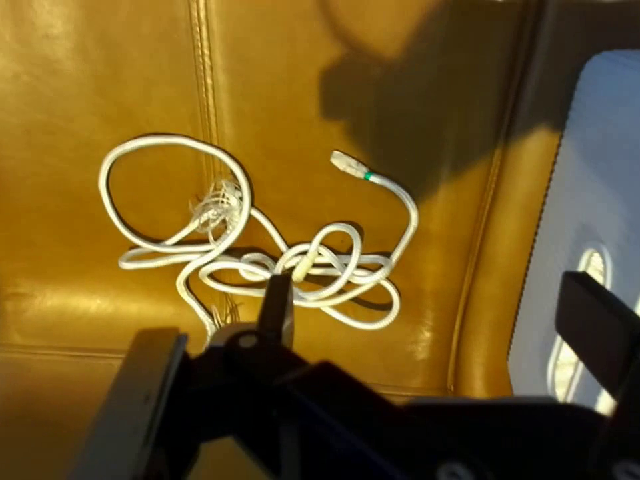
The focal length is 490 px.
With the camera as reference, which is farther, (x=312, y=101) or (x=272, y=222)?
(x=272, y=222)

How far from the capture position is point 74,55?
14.45 inches

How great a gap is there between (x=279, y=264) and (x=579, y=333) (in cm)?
29.2

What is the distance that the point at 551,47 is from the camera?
1.003 ft

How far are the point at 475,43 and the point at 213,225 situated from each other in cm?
24.2

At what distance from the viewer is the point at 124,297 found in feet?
1.479

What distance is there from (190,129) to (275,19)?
10.6 centimetres

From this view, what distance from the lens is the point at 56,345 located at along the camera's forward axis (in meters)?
0.454

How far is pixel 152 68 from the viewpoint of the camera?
36.6cm

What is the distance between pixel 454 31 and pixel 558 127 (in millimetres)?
95

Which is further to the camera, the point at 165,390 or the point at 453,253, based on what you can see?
the point at 453,253

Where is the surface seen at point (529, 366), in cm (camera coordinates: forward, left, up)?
(34.3, -15.0, -9.0)

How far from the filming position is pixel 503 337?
0.388 m

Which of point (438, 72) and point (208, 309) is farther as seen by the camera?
point (208, 309)

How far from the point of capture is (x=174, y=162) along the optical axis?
15.57 inches

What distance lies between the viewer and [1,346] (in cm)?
45.2

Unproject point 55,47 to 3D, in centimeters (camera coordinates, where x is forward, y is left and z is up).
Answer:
(36.6, 19.3, 14.1)
